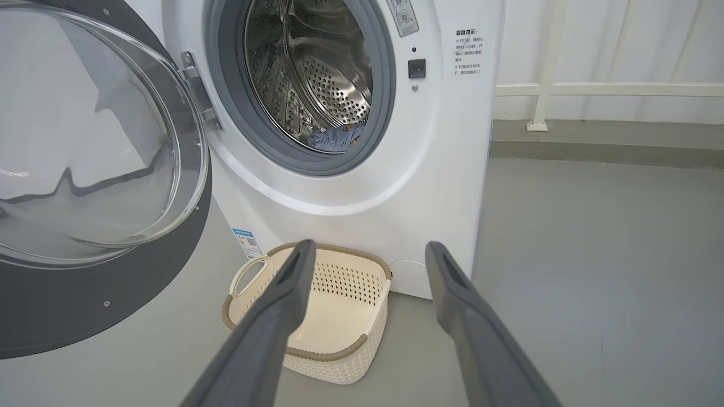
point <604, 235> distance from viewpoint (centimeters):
62
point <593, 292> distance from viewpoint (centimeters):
50
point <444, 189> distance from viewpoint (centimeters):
38
